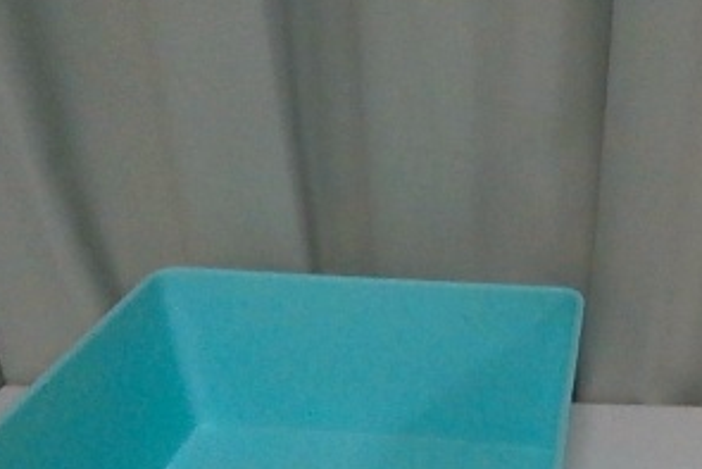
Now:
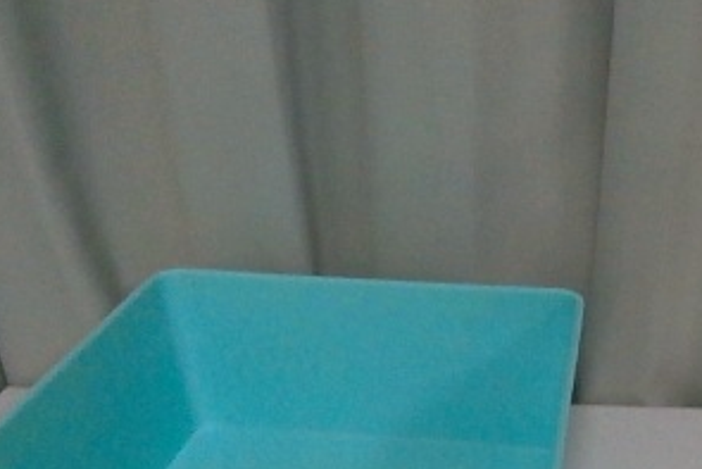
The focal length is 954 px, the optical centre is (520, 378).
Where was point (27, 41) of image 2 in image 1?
[24, 40]
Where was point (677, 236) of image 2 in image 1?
[676, 235]
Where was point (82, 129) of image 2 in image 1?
[79, 128]
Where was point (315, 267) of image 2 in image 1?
[313, 266]
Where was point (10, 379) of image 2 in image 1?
[8, 378]
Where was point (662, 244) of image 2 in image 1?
[661, 242]
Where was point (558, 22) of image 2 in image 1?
[556, 20]
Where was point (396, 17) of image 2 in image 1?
[394, 16]
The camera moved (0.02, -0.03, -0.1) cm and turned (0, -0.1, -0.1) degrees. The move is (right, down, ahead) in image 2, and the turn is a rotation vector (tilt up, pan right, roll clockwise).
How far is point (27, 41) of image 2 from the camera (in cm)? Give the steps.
Same point in image 1: (24, 40)
Lens distortion: small
Corrected for the turn = (24, 40) rotated by (0, 0.1, 0.1) degrees = (27, 39)
Disparity in y = 39 − 41 = -2 px, too small to triangulate
Depth by eye ≈ 49.0 cm
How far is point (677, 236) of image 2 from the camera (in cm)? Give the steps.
Same point in image 1: (676, 235)
Lens distortion: small
Corrected for the turn = (676, 235) rotated by (0, 0.1, 0.1) degrees = (678, 235)
Disparity in x = 678 − 677 = 1 px, too small to triangulate
Depth by eye ≈ 53.1 cm
